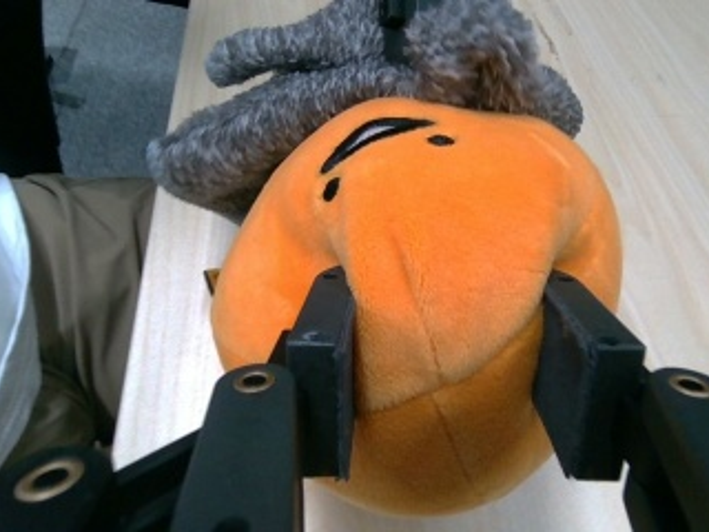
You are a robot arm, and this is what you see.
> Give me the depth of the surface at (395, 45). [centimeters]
approx. 14.4cm
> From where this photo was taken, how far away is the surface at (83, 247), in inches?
approx. 12.5in
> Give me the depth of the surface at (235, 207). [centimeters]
approx. 17.9cm
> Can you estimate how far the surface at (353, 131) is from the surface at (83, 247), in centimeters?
approx. 26.6cm
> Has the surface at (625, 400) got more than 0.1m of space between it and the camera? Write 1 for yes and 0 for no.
0
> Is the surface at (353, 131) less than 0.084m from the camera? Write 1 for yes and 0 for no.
0
